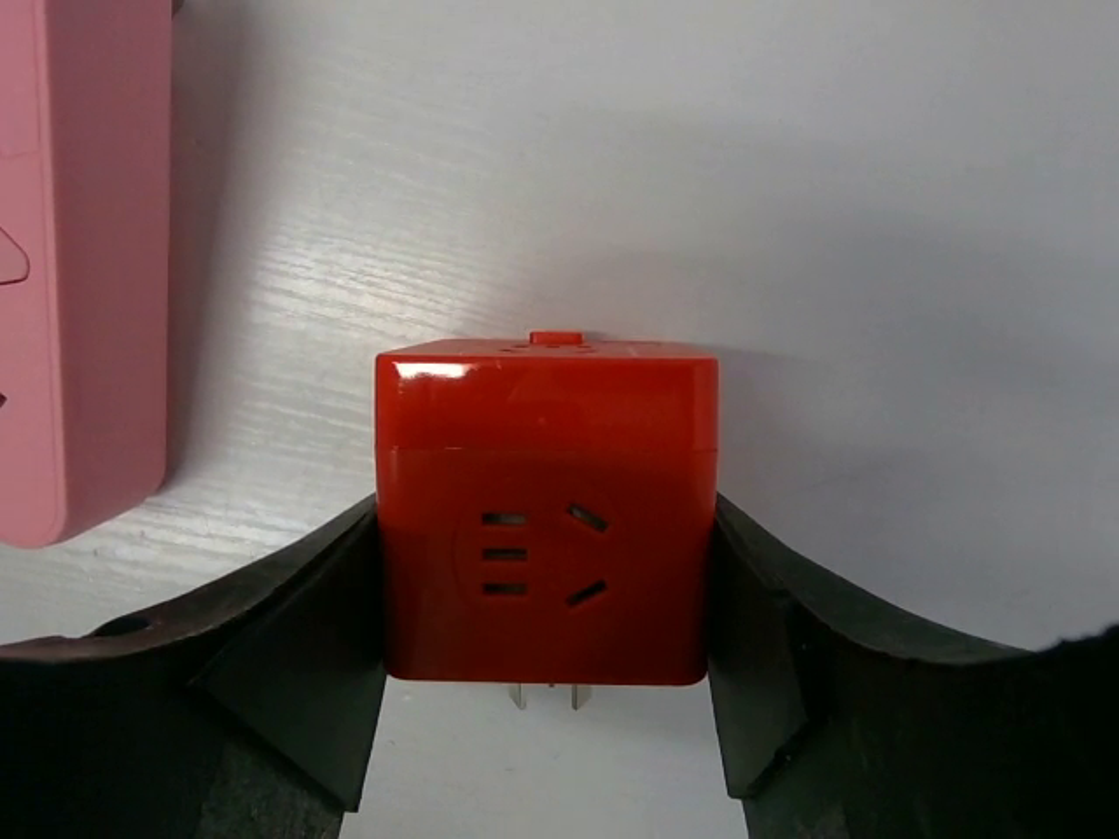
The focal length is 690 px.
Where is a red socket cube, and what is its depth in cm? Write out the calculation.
Location: (546, 462)
Endpoints: (378, 508), (714, 508)
Size in the image = 714 - 378 = 336 px
True size ≈ 5.7 cm
Distance from the camera = focal length × true size / size in the image = 690 × 5.7 / 336 = 11.7 cm
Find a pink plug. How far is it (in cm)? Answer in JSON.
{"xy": [83, 62], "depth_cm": 12.3}
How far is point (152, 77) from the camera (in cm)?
13.7
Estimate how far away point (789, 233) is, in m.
0.163
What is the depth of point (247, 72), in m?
0.159
